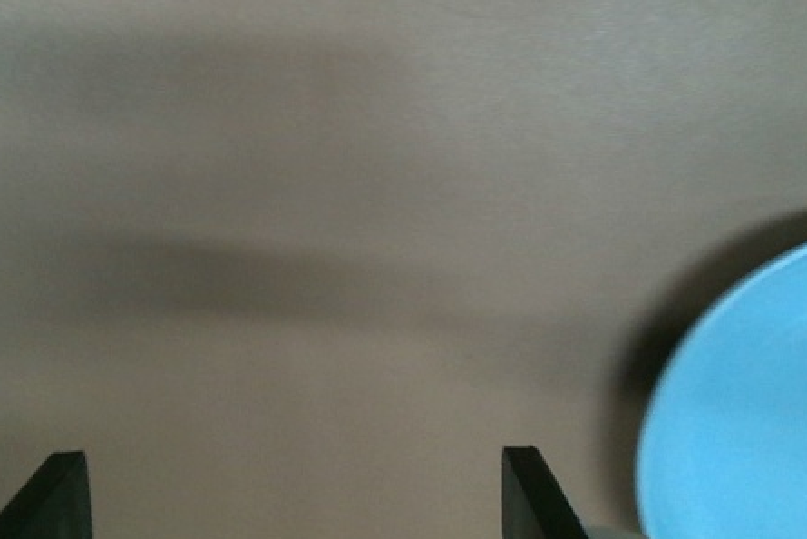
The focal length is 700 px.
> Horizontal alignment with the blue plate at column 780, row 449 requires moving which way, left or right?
right
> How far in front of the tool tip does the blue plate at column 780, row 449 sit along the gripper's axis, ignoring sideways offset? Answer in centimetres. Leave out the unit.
11.9
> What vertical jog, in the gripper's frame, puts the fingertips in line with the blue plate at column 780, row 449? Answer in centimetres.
down: 5.8
